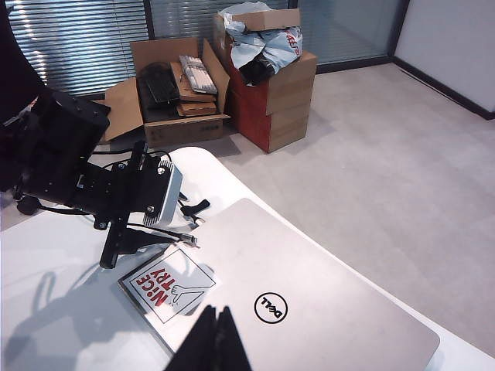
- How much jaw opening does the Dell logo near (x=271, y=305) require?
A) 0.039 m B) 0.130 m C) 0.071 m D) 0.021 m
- A) 0.039 m
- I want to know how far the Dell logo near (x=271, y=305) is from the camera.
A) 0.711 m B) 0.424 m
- B) 0.424 m
